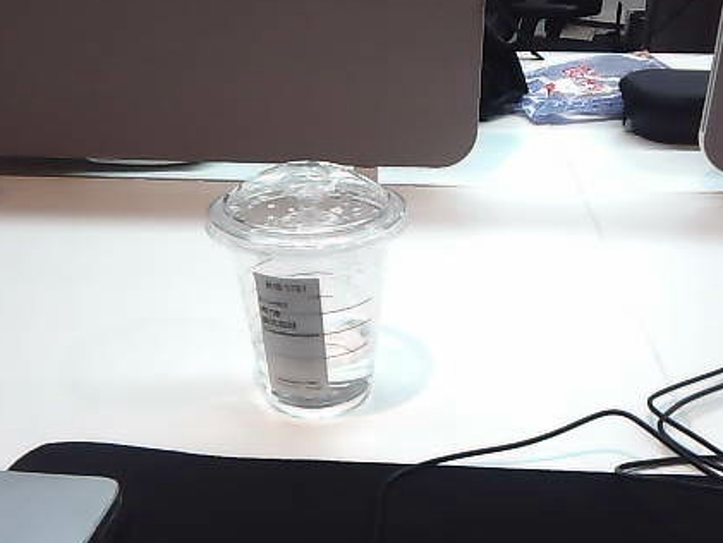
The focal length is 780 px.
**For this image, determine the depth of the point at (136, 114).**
~727 millimetres

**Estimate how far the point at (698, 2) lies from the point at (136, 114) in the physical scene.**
~3437 millimetres

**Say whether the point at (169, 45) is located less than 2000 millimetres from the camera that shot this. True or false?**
true

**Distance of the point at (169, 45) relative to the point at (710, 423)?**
~534 millimetres

